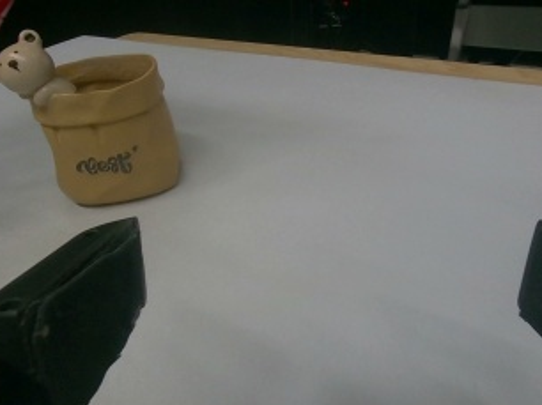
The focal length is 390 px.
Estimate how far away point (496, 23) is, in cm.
150.0
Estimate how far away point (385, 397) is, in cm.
14.7
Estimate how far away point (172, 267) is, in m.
0.209
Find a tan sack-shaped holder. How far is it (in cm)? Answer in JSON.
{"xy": [105, 122], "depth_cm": 22.0}
